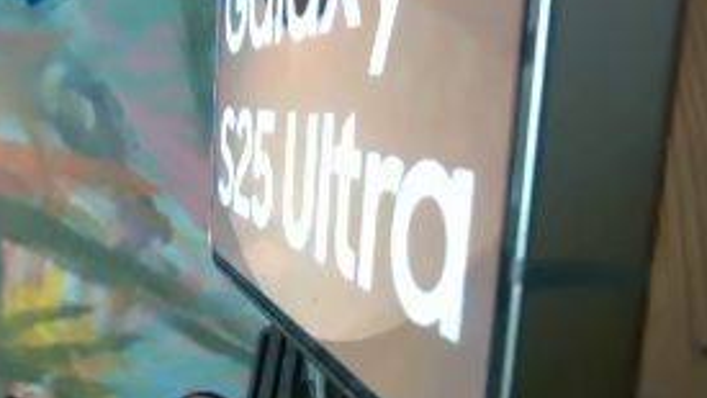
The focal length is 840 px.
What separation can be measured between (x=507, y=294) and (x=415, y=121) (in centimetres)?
1.5

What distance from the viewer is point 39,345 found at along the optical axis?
123.0 cm

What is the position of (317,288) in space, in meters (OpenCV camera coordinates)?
(-0.003, 0.008, 0.071)

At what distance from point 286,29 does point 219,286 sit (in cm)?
103.3

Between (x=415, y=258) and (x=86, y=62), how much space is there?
0.881 meters

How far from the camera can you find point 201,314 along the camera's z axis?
1140 millimetres

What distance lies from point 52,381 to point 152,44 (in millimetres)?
684

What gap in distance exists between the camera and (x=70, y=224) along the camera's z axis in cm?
104.8

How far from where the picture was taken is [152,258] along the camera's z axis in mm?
1073

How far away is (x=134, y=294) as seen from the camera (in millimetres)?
1127

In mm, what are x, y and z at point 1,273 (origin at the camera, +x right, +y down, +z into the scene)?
(-488, 103, 1126)

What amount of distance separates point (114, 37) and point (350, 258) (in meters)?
0.841

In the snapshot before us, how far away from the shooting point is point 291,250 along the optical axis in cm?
7.9

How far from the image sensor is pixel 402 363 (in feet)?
0.176

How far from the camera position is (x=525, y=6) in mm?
43

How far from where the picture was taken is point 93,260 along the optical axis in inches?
42.94

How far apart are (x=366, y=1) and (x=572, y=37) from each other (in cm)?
2.4

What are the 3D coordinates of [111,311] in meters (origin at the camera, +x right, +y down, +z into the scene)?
(-0.344, 0.161, 1.160)
